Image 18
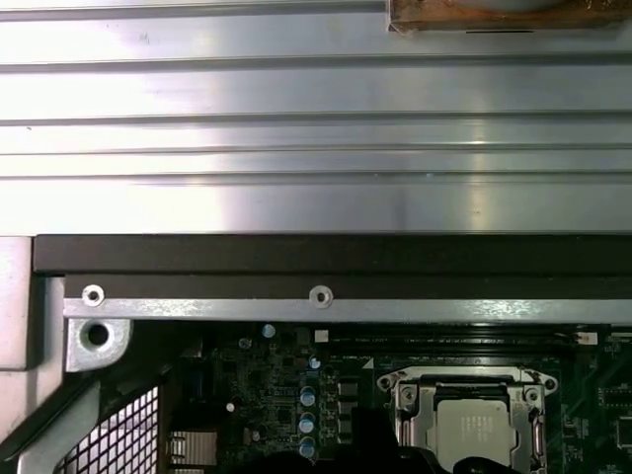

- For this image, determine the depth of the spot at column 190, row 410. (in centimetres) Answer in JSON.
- {"answer_cm": 22.1}
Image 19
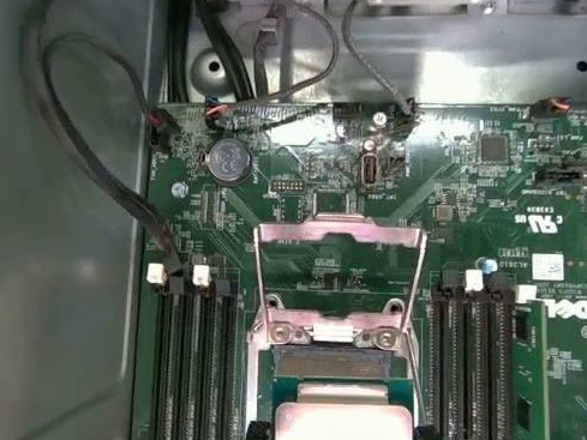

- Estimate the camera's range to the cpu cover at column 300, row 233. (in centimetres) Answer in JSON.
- {"answer_cm": 17.1}
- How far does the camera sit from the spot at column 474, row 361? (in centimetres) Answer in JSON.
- {"answer_cm": 20.8}
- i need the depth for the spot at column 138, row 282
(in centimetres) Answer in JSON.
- {"answer_cm": 22.4}
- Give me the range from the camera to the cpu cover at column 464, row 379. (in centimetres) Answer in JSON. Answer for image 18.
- {"answer_cm": 22.3}
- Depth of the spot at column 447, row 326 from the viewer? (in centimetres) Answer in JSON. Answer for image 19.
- {"answer_cm": 21.1}
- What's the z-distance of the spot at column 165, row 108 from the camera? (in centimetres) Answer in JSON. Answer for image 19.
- {"answer_cm": 23.3}
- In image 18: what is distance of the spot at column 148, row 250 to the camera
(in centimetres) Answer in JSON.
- {"answer_cm": 8.5}
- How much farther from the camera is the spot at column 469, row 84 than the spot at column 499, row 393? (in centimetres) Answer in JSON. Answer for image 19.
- {"answer_cm": 3.5}
